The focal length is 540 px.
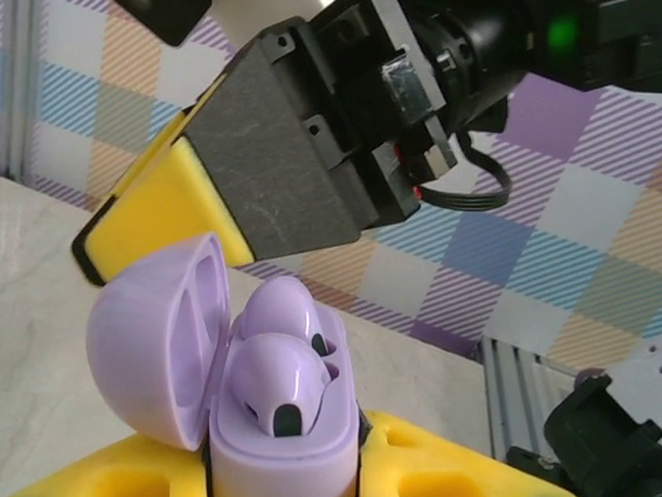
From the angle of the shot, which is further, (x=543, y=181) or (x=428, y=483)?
(x=543, y=181)

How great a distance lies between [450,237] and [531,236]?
0.097 meters

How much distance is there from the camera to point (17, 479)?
1.162ft

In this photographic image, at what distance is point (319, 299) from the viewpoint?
0.780 m

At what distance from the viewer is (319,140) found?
15.0 centimetres

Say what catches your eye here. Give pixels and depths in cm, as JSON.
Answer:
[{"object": "hinged lid", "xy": [160, 344], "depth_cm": 6.7}, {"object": "purple charging case", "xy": [275, 482], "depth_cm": 6.5}]

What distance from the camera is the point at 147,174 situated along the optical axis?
12.7 cm

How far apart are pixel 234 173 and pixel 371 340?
0.544 meters

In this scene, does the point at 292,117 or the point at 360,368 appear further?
the point at 360,368

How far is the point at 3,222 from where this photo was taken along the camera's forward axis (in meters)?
0.627

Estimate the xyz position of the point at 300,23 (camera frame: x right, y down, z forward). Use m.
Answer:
(-0.009, -0.063, 0.150)

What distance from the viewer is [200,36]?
67.9 cm

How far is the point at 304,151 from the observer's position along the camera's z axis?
5.54 inches

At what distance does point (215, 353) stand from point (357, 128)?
9.4 cm

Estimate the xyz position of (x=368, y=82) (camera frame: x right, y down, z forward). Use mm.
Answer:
(10, -45, 148)

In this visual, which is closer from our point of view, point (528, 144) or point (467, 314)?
point (528, 144)

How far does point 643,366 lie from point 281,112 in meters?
0.356

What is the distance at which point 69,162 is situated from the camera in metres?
0.783
